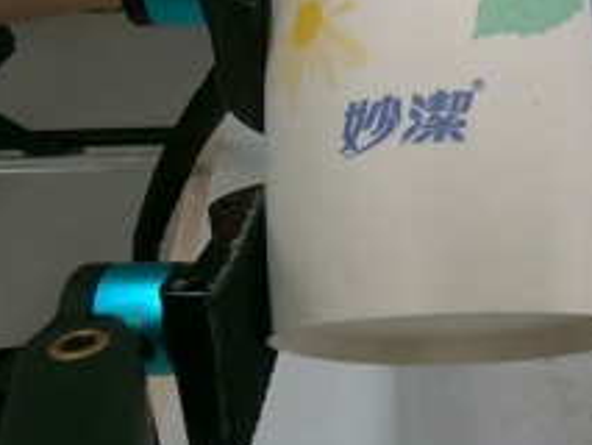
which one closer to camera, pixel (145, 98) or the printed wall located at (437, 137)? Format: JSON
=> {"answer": "printed wall located at (437, 137)"}
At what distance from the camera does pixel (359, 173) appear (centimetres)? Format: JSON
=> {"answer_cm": 7.8}
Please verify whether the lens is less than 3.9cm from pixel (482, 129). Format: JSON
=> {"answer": false}
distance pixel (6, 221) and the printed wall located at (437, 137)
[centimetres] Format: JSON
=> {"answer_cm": 123.0}
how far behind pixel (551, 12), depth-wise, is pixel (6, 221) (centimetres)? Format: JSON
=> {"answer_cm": 111.1}
